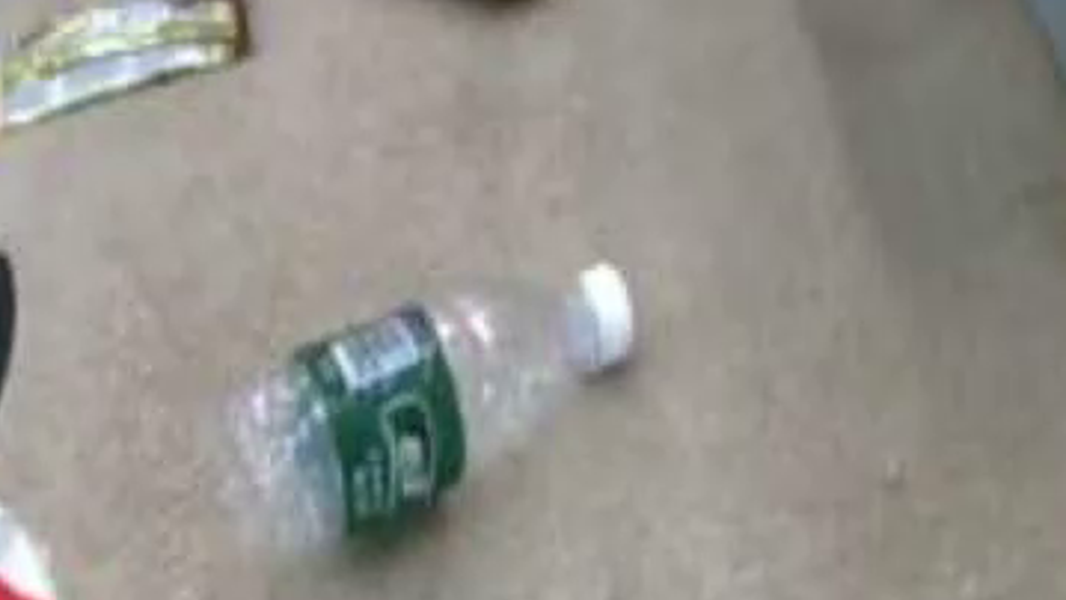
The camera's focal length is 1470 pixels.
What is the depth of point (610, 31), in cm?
82.0
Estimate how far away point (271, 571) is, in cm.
59.9
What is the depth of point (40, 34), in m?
0.916
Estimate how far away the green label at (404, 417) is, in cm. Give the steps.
Actual size: about 5.0 cm
Edges: (334, 438), (459, 401)
Size in the image = sqrt((459 - 334)^2 + (438 - 401)^2) = 130 px
Distance = focal length * actual size / size in the image = 1470 * 5.0 / 130 = 56.5 cm
